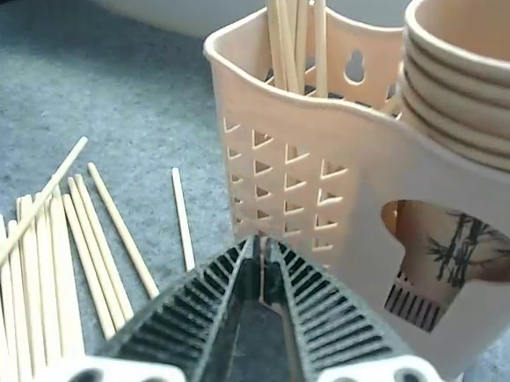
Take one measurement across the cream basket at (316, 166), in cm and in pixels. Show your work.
True size ≈ 15.5 cm
Edges: (217, 31), (508, 323)
Apparent size = √((508 − 217)² + (323 − 31)²) = 412 px
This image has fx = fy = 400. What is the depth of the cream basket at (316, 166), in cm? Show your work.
Distance = focal length × true size ÷ apparent size = 400 × 15.5 ÷ 412 = 15.0 cm
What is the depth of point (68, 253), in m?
0.255
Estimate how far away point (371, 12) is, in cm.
40.2
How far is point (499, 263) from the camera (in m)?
0.137
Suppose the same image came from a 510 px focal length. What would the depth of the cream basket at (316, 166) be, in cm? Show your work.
Distance = focal length × true size ÷ apparent size = 510 × 15.5 ÷ 412 = 19.2 cm
